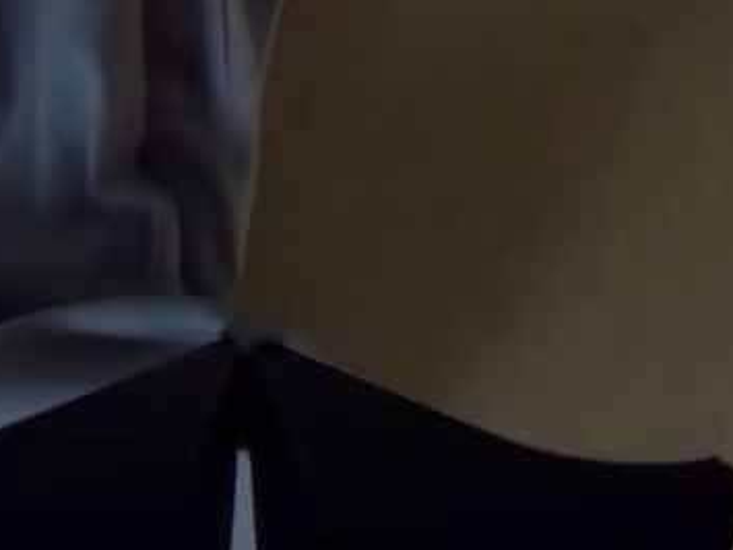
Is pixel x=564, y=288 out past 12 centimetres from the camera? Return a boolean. true
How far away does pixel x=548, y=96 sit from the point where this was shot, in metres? 0.218 metres
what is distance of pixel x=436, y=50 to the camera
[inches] 8.2 inches
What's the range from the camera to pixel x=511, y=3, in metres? 0.212 metres
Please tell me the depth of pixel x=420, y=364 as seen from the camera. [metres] 0.219 metres
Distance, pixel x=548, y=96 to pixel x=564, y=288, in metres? 0.061 metres
